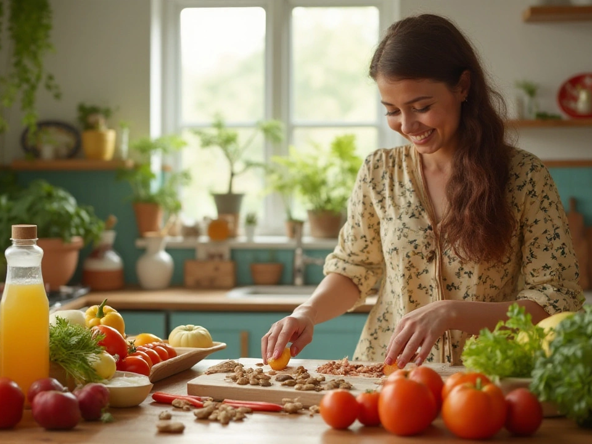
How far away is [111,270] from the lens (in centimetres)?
377

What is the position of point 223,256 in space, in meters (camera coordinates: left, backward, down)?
(0.37, -3.97, 0.18)

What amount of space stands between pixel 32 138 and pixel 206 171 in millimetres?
931

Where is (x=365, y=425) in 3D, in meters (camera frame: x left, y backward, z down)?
(-0.12, -1.31, 0.34)

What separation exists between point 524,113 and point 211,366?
8.48 feet

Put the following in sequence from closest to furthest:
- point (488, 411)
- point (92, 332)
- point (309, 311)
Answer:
point (488, 411), point (92, 332), point (309, 311)

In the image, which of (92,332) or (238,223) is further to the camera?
(238,223)

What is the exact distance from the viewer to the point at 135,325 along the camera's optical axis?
11.0 ft

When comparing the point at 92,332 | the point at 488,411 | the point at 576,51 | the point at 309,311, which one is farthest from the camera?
the point at 576,51

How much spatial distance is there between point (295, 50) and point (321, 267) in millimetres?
1211

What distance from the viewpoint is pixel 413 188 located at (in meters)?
2.07

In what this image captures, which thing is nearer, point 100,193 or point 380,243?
point 380,243

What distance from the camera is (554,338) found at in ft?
4.27

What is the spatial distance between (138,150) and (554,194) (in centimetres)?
244

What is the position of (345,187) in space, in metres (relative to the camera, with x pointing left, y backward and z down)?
(-0.25, -3.96, -0.17)

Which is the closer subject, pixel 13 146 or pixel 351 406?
pixel 351 406

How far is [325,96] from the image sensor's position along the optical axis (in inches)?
167

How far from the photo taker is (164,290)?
379cm

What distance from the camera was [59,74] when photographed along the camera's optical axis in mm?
4000

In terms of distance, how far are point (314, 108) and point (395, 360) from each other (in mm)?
2764

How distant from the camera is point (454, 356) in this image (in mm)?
2012

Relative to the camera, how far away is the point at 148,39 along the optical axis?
13.1ft

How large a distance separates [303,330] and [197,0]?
2.85 meters
